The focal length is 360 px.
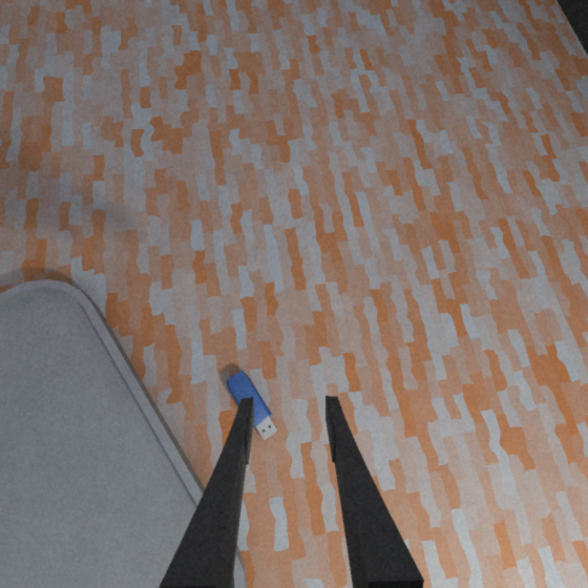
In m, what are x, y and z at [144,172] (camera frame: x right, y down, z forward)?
(-0.140, -0.114, 0.338)

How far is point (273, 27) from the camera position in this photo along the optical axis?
40.9 cm

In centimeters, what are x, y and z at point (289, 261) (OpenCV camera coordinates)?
(-0.4, -2.8, 31.9)

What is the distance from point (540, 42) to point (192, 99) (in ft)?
1.358

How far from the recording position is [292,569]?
247 millimetres

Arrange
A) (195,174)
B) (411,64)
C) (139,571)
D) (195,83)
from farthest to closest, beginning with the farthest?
(411,64) > (195,83) > (195,174) > (139,571)

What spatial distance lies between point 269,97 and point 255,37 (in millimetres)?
87

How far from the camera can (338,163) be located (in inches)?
14.01

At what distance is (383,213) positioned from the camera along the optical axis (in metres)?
0.341

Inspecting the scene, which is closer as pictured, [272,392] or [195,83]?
[272,392]

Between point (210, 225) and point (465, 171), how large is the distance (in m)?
0.258

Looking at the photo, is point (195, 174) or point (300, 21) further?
point (300, 21)

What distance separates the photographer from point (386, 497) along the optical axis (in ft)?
0.869

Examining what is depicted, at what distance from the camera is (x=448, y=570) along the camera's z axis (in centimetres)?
25.3

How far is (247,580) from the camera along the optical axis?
0.798ft

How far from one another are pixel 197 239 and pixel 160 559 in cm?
23.9

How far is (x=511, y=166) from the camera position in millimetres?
368

